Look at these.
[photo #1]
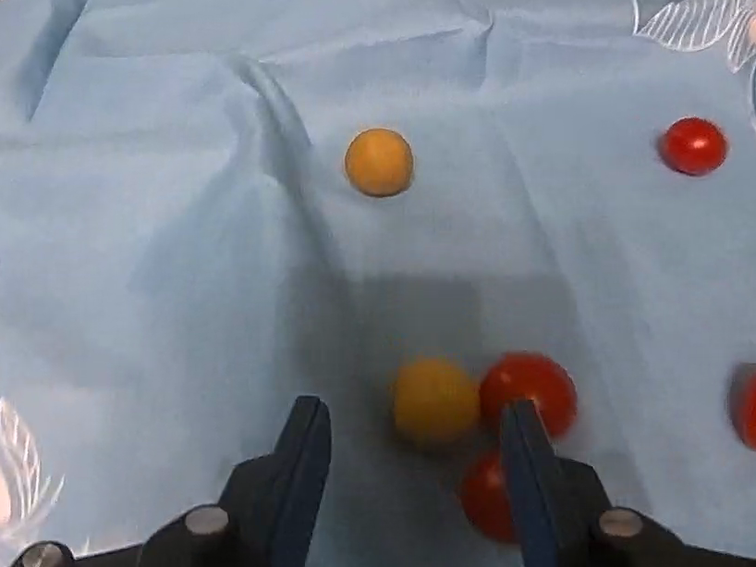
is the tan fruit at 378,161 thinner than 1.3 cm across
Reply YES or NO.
NO
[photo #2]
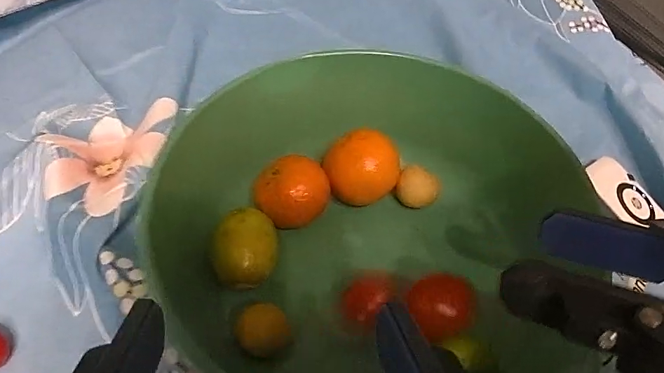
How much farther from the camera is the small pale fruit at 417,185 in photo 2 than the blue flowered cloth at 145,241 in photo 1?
5.1 cm
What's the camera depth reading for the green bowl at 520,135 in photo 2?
20.3 cm
